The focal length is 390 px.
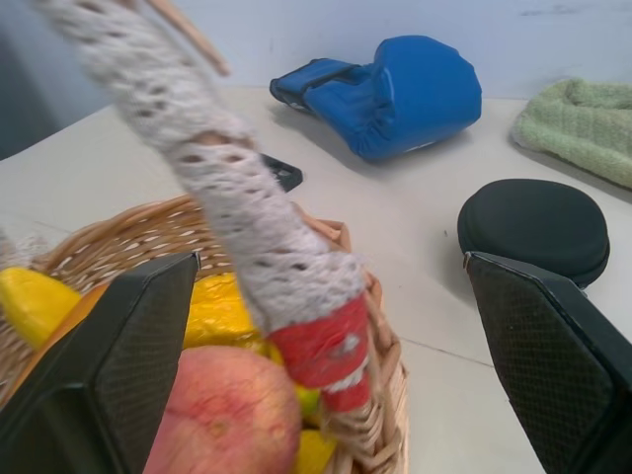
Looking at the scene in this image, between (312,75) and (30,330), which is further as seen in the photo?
(312,75)

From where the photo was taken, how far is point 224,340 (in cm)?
20.0

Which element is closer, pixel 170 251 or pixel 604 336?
pixel 604 336

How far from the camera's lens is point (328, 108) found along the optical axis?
42.1cm

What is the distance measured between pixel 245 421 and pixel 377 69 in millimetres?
315

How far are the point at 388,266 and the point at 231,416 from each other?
190 mm

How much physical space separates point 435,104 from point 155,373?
365 mm

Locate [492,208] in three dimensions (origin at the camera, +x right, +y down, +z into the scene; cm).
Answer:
(12.0, -1.7, 25.4)

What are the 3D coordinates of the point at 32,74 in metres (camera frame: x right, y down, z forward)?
(-0.606, -0.351, 0.842)

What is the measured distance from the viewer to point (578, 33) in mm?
413

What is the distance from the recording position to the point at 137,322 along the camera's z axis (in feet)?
0.216

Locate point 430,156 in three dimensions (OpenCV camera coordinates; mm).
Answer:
(130, -85, 419)

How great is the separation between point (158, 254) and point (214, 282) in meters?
0.044

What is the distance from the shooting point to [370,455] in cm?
12.8

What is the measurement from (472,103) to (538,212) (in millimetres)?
180

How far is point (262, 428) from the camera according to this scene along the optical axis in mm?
137

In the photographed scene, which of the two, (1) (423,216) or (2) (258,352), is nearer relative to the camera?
(2) (258,352)

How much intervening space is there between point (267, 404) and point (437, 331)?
0.473ft

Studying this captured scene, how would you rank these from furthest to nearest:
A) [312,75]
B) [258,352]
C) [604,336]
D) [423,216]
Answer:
[312,75] > [423,216] > [258,352] > [604,336]

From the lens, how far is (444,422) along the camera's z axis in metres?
0.200

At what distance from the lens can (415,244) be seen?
0.316m

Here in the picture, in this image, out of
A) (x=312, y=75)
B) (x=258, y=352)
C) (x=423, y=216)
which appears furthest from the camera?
(x=312, y=75)

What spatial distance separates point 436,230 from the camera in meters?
0.326
